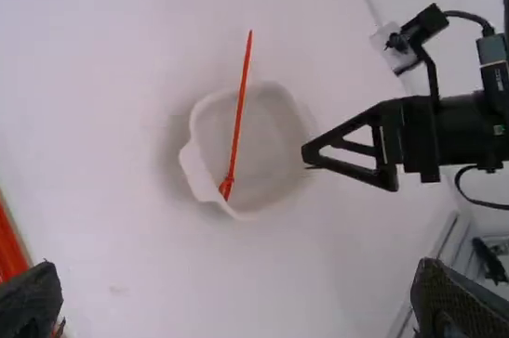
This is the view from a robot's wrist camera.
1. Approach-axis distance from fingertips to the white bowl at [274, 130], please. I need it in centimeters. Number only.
39.0
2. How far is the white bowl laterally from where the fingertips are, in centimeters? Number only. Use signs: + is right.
5.3
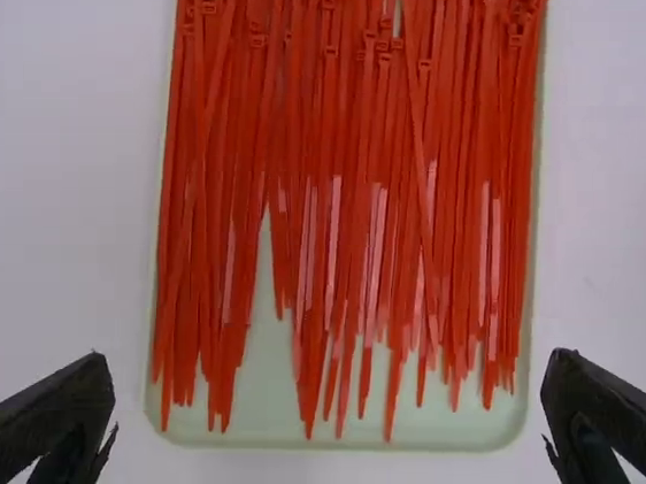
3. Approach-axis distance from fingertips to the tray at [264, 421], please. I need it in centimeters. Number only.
14.0
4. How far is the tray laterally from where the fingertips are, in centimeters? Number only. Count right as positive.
-4.3
